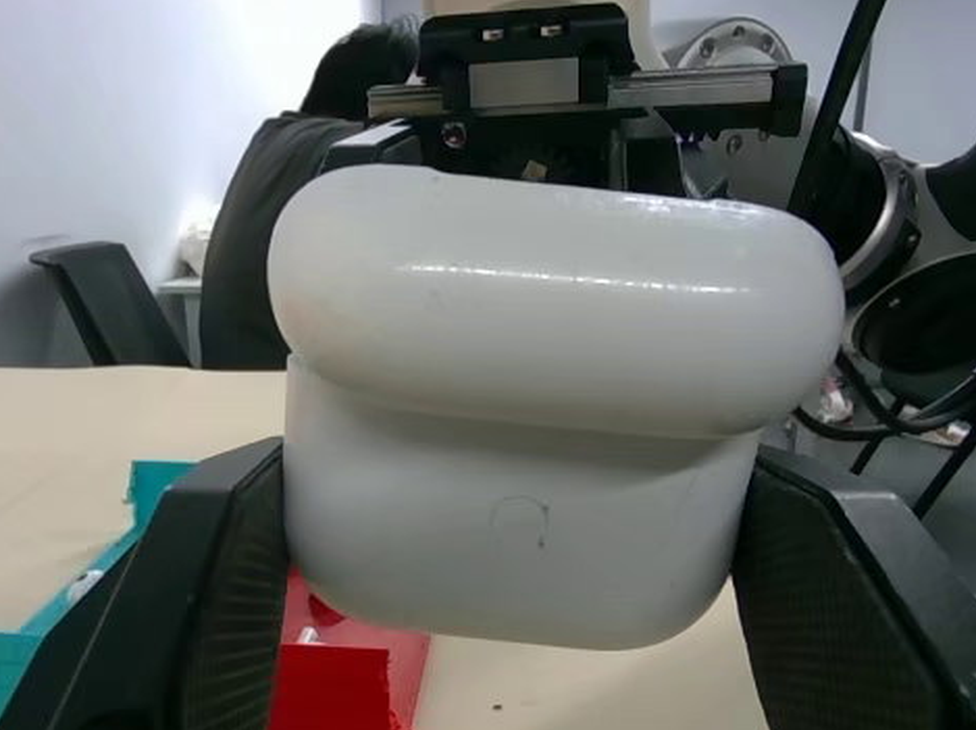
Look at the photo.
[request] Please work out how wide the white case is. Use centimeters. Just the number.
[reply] 5.0
